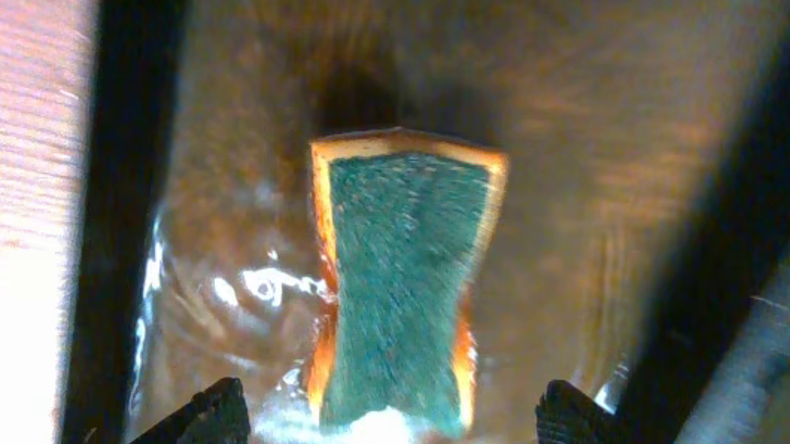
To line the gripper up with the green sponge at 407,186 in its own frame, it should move 0.005 m to the right and 0.027 m up.
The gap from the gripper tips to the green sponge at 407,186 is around 0.056 m.
